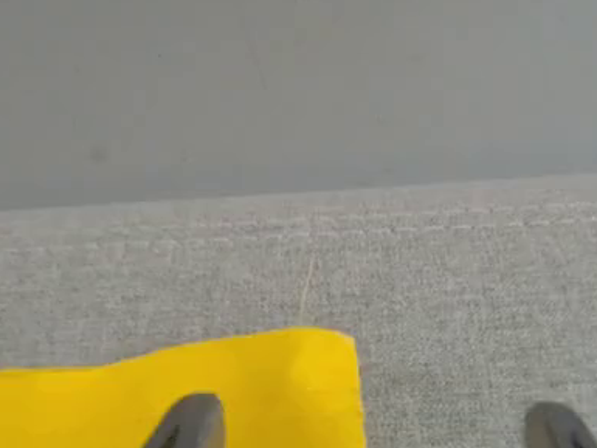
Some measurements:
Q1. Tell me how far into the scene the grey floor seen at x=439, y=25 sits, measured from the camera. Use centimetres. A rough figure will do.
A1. It's roughly 63 cm from the lens.

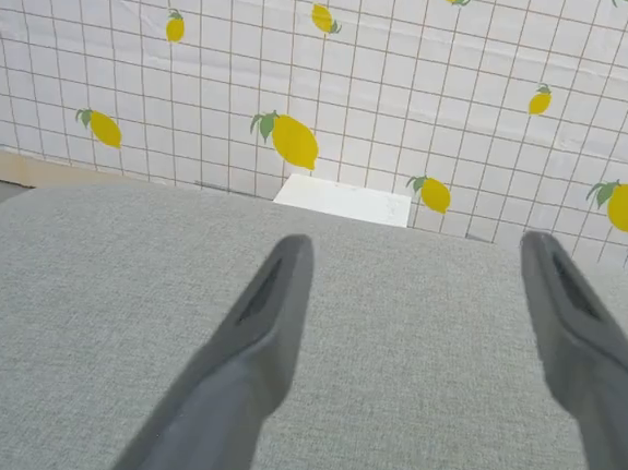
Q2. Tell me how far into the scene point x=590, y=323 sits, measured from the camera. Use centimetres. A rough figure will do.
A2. It's roughly 9 cm from the lens.

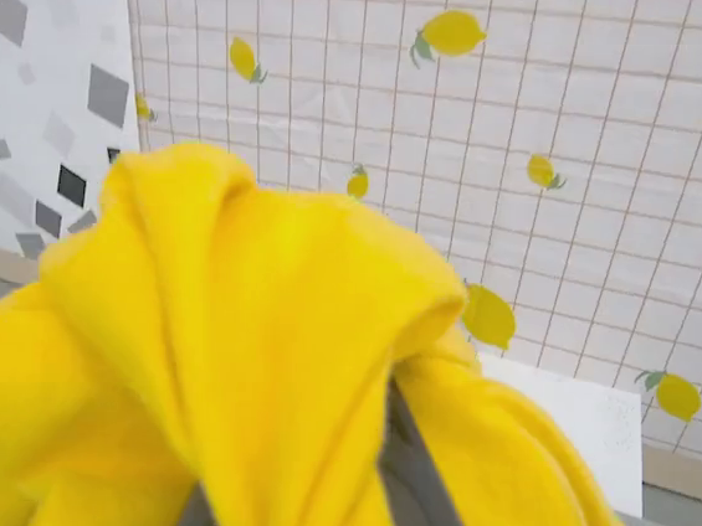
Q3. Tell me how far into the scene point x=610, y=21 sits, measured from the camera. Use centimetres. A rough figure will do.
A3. It's roughly 70 cm from the lens.

